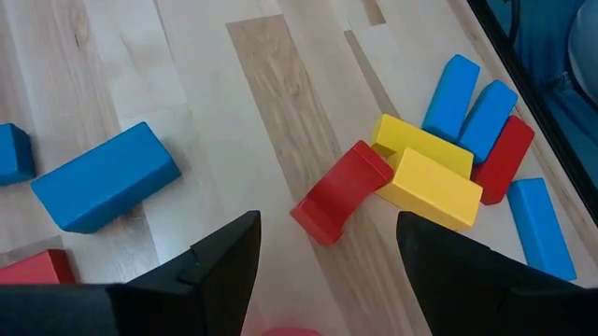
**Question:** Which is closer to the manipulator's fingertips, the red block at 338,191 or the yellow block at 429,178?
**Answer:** Nearer: the red block

